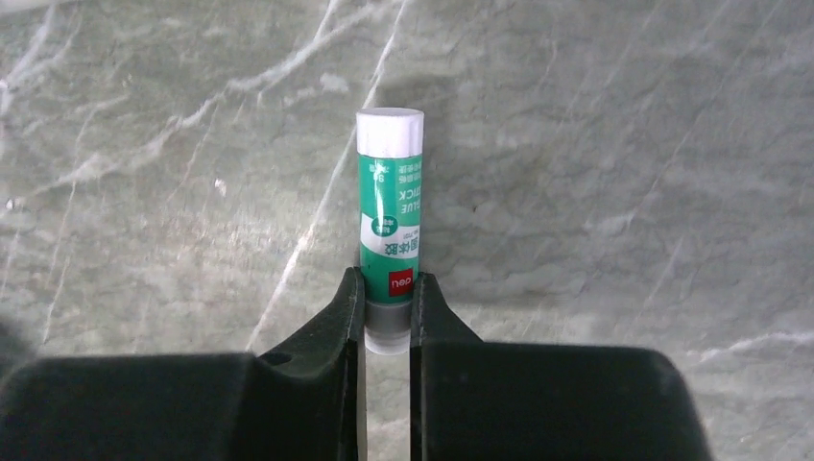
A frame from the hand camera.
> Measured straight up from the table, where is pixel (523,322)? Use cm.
0.0
